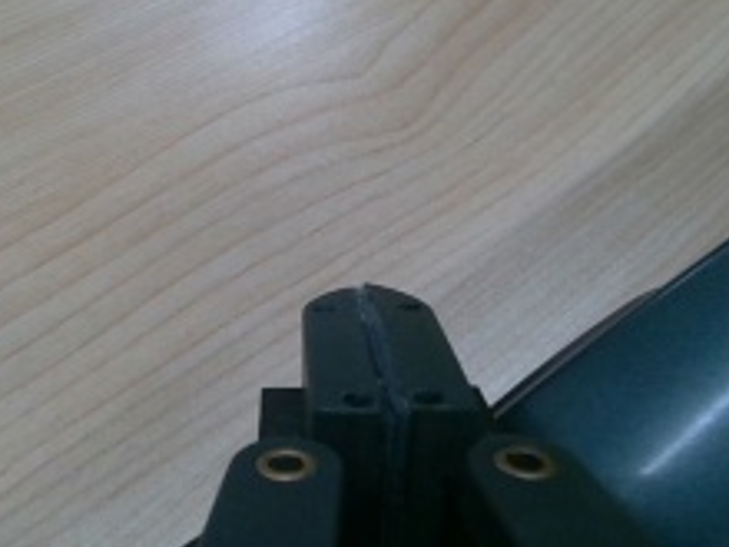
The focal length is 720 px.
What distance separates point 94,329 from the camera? Point 94,329 sits about 16.9 centimeters away.
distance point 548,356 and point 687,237 Best guess: 5.1 centimeters.
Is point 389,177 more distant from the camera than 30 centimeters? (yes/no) No
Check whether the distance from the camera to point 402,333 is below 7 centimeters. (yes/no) No
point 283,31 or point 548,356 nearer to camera Going with point 548,356.
